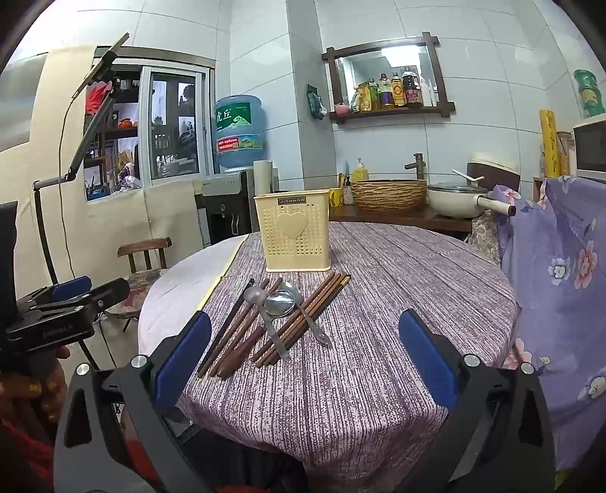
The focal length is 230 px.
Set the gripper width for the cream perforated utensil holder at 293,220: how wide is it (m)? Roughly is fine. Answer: 0.13 m.
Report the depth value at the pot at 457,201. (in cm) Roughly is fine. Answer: 73 cm.
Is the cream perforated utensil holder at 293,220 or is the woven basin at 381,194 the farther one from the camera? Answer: The woven basin.
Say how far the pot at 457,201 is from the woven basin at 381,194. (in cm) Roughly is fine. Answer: 33 cm.
